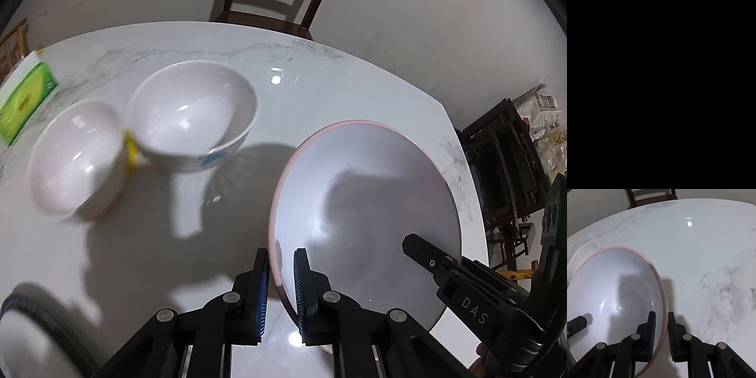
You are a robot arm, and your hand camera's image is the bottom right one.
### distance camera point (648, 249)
around 259 millimetres

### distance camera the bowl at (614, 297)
around 174 millimetres

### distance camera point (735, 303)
around 171 millimetres

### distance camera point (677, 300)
around 197 millimetres

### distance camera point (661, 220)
around 297 millimetres

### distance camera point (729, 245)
around 219 millimetres

